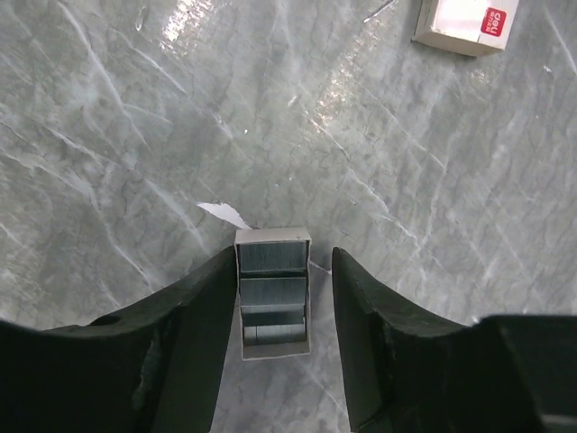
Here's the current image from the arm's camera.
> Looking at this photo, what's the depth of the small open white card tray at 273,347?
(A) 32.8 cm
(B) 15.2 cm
(B)
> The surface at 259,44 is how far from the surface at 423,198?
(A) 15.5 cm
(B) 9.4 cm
(B)
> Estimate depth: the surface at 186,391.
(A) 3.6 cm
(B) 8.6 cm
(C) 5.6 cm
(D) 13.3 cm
(B)
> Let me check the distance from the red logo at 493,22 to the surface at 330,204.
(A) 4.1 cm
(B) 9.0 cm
(B)
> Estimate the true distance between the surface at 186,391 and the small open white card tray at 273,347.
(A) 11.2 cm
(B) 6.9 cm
(B)
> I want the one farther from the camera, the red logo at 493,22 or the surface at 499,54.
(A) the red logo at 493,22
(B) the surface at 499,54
(B)
